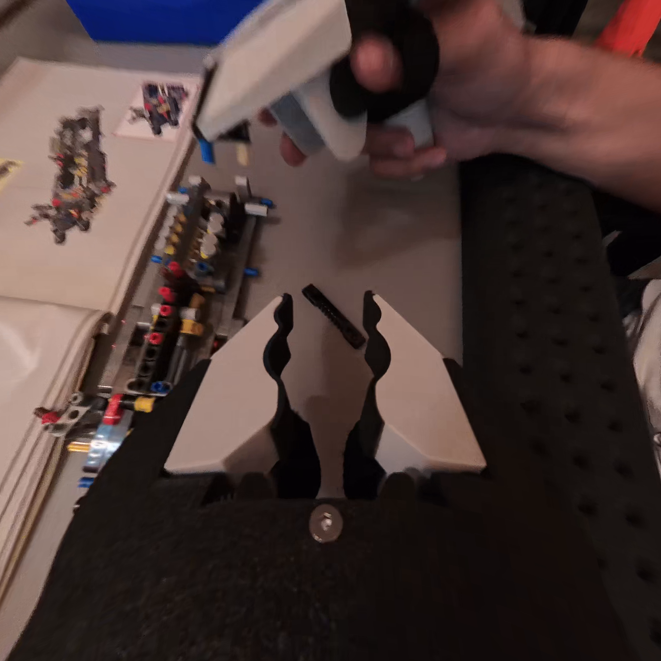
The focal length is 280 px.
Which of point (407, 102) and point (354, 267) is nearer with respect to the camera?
point (407, 102)

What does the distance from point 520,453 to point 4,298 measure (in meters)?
0.268

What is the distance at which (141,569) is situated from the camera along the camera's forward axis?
0.044 meters

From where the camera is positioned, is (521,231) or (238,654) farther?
(521,231)

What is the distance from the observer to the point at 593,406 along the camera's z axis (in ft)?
0.498

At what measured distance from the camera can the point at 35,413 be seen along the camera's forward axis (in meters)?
0.144

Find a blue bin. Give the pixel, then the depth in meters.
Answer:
[150,18], 0.280 meters

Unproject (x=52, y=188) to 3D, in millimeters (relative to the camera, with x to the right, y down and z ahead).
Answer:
(-218, -111, 217)

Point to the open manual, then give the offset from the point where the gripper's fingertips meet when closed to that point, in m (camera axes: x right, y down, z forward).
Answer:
(89, 250), offset (-0.171, -0.042, 0.044)

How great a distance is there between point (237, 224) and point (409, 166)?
0.123 meters

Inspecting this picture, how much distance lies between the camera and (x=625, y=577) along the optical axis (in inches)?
4.89

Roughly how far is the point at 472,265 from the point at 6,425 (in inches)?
11.55

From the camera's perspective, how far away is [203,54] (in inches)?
11.67

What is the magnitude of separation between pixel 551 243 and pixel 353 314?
14.6cm

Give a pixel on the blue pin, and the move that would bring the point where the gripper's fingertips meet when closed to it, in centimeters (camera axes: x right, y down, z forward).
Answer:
(207,150), offset (-5.0, -5.8, -4.1)

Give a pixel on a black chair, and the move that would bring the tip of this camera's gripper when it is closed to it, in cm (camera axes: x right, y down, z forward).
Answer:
(536, 322), offset (12.6, 0.9, 1.7)

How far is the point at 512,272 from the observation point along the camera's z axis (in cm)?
18.2

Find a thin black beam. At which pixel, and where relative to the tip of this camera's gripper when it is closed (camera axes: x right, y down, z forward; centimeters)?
(332, 316), offset (0.1, 0.5, 3.1)

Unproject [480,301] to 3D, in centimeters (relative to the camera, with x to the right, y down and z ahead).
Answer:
(9.7, -1.9, 18.0)

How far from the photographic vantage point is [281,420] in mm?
73

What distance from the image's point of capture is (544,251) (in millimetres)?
190
